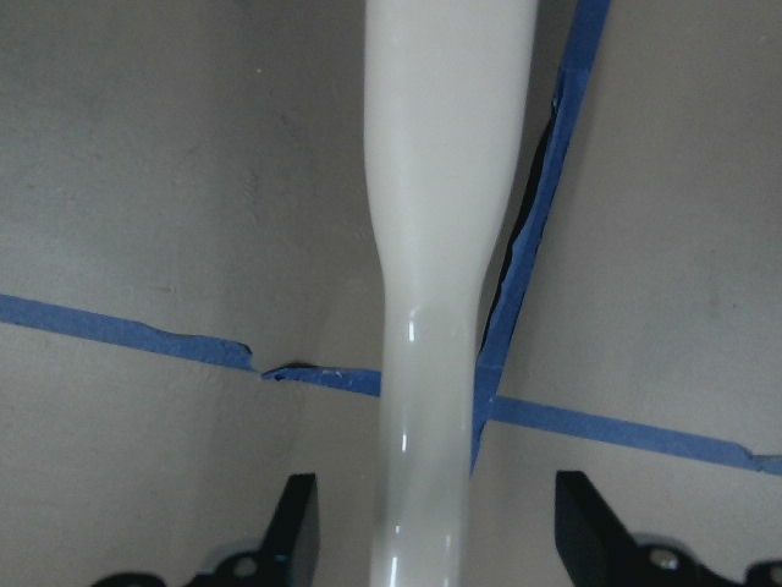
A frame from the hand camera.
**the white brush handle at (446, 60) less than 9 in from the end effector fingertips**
Yes.

